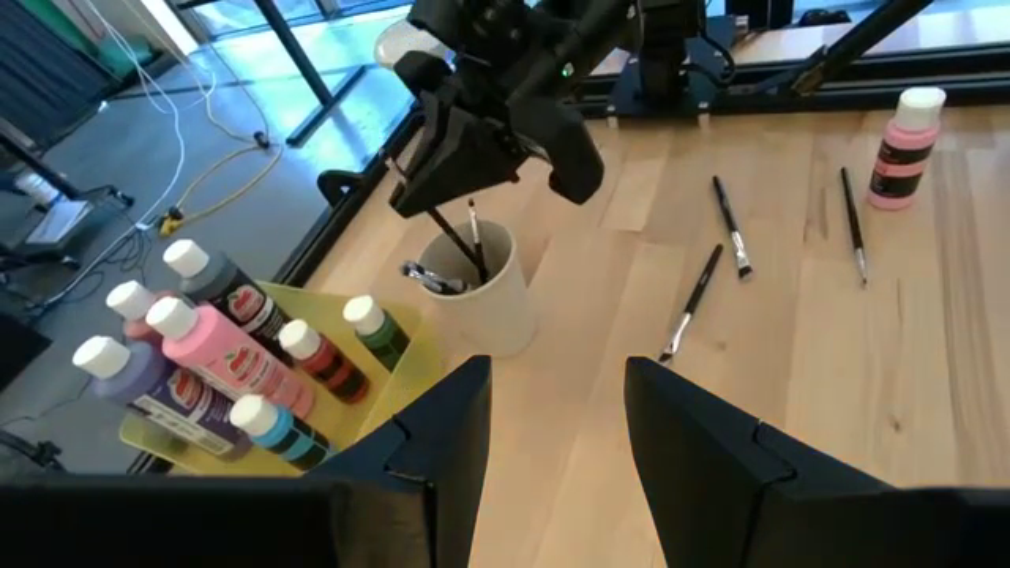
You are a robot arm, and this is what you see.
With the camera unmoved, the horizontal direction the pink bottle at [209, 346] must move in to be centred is right.
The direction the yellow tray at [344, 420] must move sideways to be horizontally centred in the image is right.
